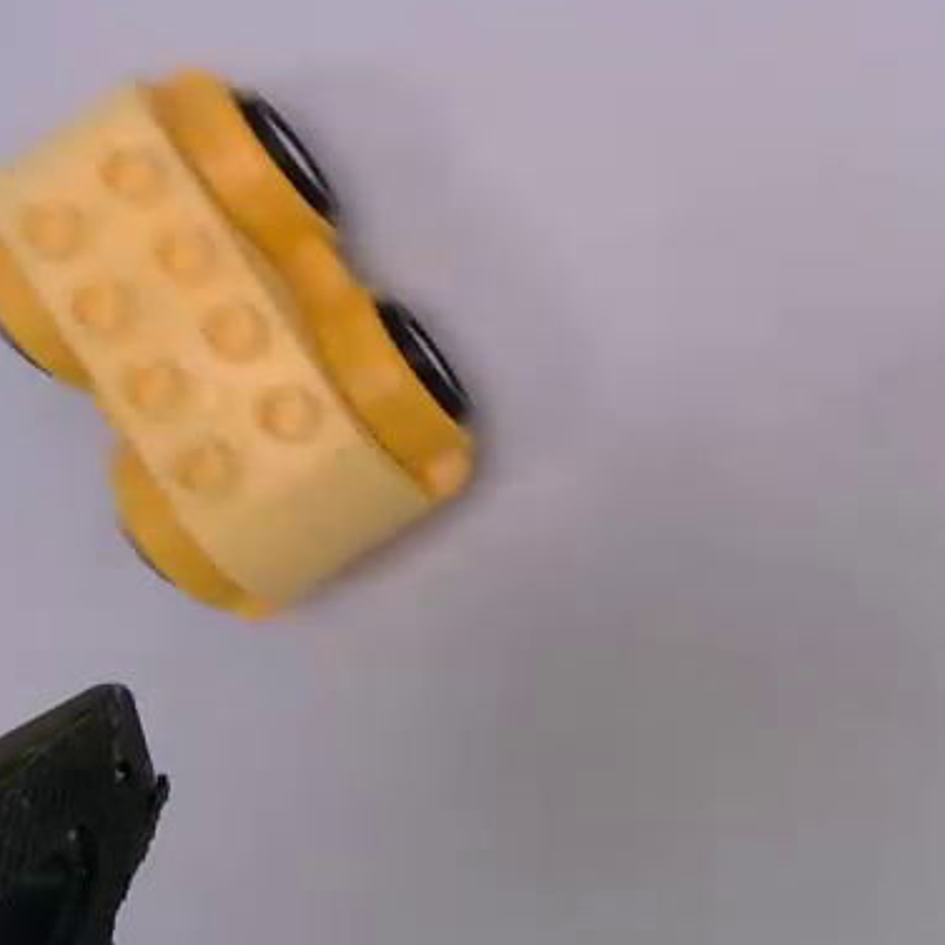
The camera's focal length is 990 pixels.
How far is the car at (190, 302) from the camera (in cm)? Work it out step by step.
Real size: about 8.8 cm
Edges: (73, 125), (358, 556)
Size in the image = sqrt((358 - 73)^2 + (556 - 125)^2) = 517 px
Depth = focal length * real size / size in the image = 990 * 8.8 / 517 = 16.9 cm
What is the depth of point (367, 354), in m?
0.165
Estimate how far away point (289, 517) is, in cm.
16.0
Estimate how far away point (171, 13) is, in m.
0.205
